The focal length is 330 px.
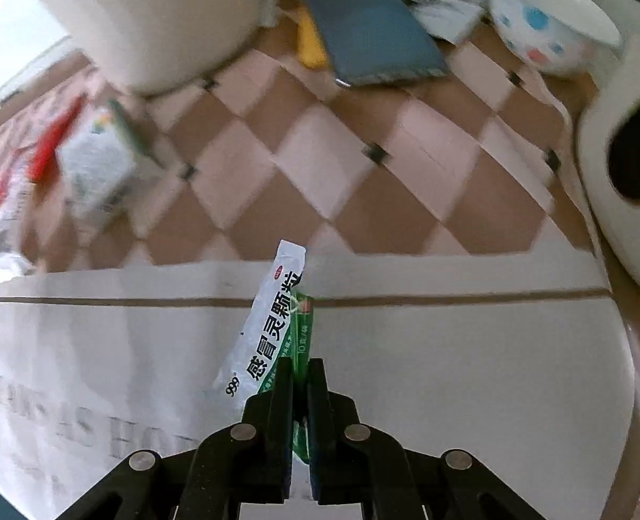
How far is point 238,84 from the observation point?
8.59 inches

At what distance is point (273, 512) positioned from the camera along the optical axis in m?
0.129

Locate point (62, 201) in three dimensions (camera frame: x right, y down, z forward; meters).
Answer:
(-0.224, -0.056, 0.217)

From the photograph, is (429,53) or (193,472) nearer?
(193,472)

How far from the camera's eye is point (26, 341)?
0.587 feet

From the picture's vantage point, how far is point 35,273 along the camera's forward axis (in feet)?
0.651

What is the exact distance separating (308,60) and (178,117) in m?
0.108

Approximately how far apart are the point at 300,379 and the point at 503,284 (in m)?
0.114

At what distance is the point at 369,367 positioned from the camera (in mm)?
147

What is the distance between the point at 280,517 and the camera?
0.417ft

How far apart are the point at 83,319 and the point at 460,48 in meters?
0.334

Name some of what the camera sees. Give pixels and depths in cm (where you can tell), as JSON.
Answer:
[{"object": "phone", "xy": [371, 31], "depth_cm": 19.3}, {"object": "dotted bowl", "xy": [550, 31]}]

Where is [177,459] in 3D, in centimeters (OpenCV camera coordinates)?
(-3.4, 4.8, 6.2)

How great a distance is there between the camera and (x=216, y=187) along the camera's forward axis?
19.4 centimetres

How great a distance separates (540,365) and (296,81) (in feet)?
0.766

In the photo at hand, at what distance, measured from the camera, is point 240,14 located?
0.194 m

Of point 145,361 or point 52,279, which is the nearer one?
point 145,361

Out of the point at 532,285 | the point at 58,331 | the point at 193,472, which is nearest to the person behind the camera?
the point at 193,472
